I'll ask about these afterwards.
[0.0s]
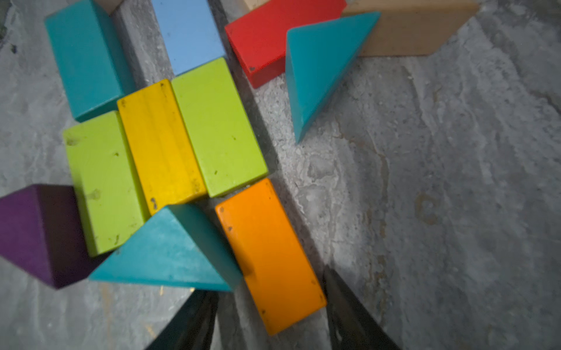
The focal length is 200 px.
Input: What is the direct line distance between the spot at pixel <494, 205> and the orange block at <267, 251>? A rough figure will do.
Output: 112 millimeters
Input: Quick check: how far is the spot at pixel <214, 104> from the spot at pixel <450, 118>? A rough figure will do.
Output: 119 millimeters
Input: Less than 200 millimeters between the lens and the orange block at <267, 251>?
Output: Yes
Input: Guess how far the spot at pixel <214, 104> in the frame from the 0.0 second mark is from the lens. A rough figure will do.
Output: 92 millimeters
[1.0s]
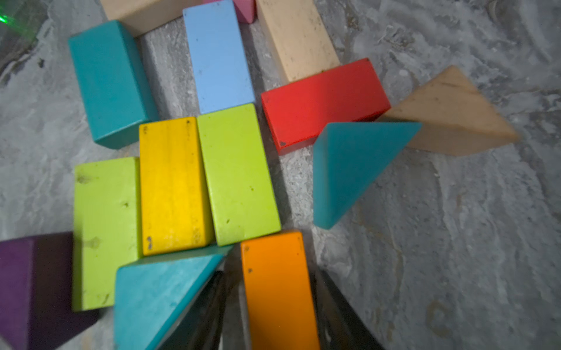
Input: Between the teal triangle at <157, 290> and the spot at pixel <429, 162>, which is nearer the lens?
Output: The teal triangle at <157, 290>
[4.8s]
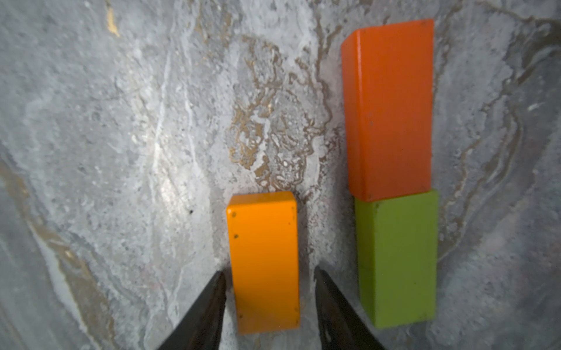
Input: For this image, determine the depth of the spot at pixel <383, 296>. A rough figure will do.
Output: 88 millimeters
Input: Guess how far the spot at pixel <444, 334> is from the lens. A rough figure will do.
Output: 116 millimeters
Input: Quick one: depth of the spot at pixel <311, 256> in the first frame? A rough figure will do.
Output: 95 millimeters
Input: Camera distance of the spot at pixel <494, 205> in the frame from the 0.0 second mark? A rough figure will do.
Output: 95 millimeters
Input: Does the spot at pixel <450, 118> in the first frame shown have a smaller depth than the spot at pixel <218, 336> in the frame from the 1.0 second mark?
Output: No
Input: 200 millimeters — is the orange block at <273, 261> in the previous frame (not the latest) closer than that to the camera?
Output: Yes
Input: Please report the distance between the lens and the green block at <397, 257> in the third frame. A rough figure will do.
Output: 85 millimeters
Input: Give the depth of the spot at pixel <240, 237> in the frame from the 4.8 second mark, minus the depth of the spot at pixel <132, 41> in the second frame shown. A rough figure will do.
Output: -28 millimeters
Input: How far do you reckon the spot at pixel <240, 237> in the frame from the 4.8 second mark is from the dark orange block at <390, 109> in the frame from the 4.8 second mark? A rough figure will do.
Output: 73 millimeters
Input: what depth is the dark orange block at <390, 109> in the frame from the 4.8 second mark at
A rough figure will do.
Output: 73 millimeters
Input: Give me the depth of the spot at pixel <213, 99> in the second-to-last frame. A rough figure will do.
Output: 92 millimeters
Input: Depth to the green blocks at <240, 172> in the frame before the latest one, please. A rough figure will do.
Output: 86 millimeters
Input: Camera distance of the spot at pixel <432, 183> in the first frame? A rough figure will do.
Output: 97 millimeters
